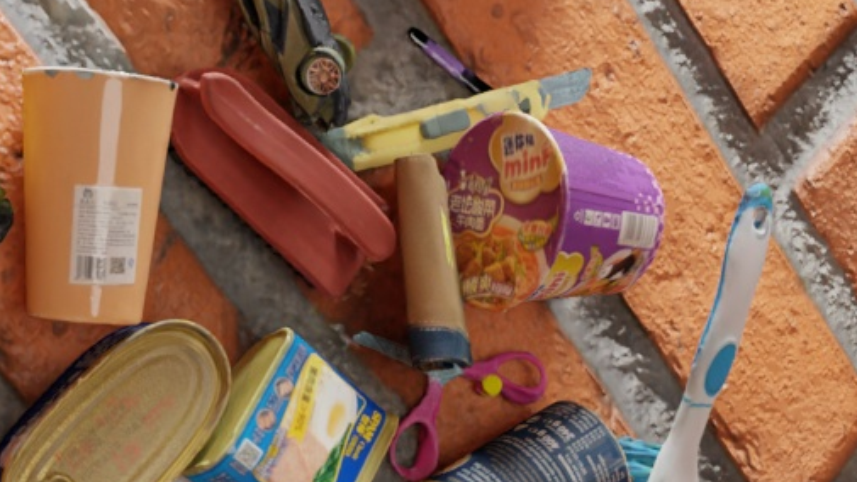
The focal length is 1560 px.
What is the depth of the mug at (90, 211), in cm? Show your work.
Edges: (99, 70), (78, 323)
True size across the view ≈ 12.8 cm
Size in the image = √((99 − 78)² + (323 − 70)²) = 254 px
Depth = focal length × true size / size in the image = 1560 × 12.8 / 254 = 78.6 cm
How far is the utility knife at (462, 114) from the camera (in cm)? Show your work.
Edges: (327, 147), (590, 85)
True size across the view ≈ 15.8 cm
Size in the image = √((590 − 327)² + (147 − 85)²) = 270 px
Depth = focal length × true size / size in the image = 1560 × 15.8 / 270 = 91.3 cm
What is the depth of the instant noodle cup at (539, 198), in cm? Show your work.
Edges: (447, 208), (664, 208)
True size across the view ≈ 12.6 cm
Size in the image = 664 − 447 = 217 px
Depth = focal length × true size / size in the image = 1560 × 12.6 / 217 = 90.6 cm
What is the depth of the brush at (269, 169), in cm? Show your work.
Edges: (177, 80), (375, 263)
True size across the view ≈ 14.4 cm
Size in the image = √((375 − 177)² + (263 − 80)²) = 270 px
Depth = focal length × true size / size in the image = 1560 × 14.4 / 270 = 83.2 cm
